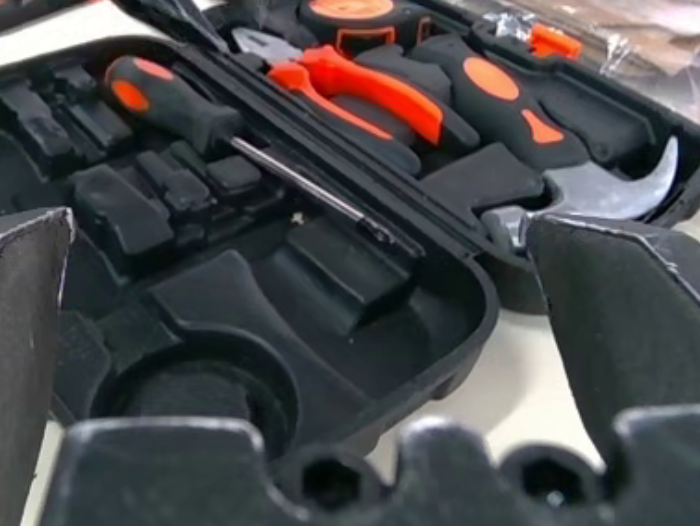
Guess how far the spot at 173,80 is from the lens. Tell me briefly.
Answer: Somewhere near 32.3cm.
The spot at 41,139: less than 18cm from camera? Yes or no?
Answer: No.
Is the spot at 204,388 nearer the camera than the spot at 582,397 is? Yes or no?
Answer: No.
Quick sanity check: the spot at 537,263 more than 20cm out from the camera? Yes or no?
Answer: No.
Now determine: the spot at 12,282 or the spot at 165,306, which is farther from the camera? Tell me briefly.
Answer: I think the spot at 165,306.
